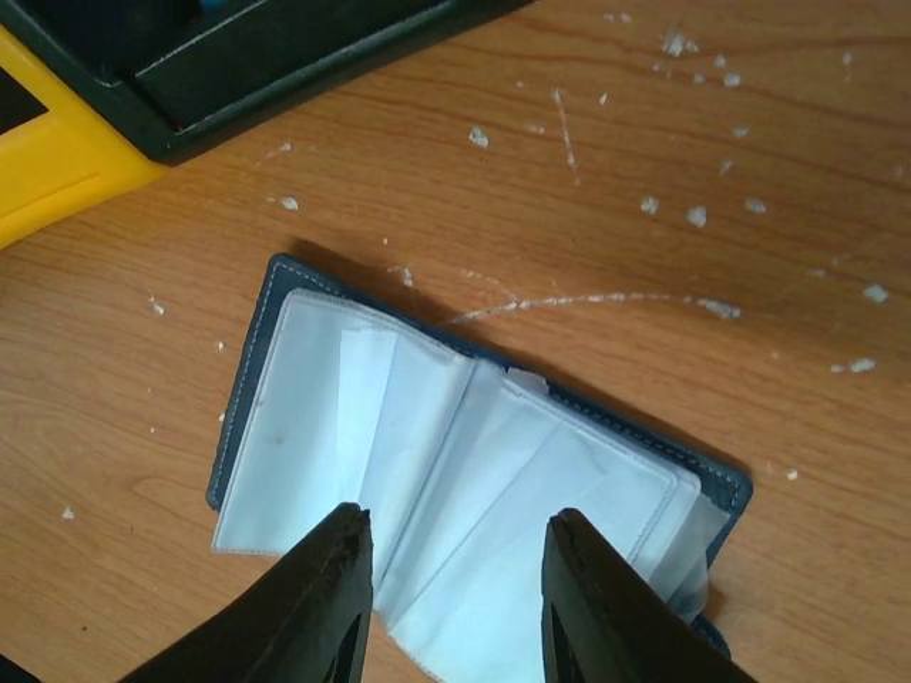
Work out how far left or right the dark rectangle seen at 20,106 is from the claw. Measure in cm. Format: JSON Count right as positive.
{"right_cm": -12.5}

how far till the fingertips are even with the dark rectangle seen at 20,106
Measure in cm. Format: JSON
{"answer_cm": 9.6}

As viewed from the wrist camera, by how much is the dark rectangle seen at 20,106 above or below the gripper's line (cm)? Format: JSON Count up as positive.
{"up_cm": 5.9}

